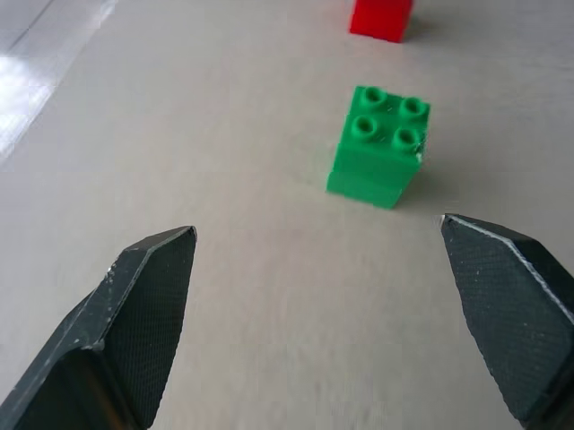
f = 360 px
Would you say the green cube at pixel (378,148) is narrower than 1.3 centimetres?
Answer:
No
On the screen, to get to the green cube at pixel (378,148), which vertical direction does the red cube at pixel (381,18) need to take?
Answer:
Down
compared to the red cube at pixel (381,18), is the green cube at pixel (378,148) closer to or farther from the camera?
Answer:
Closer
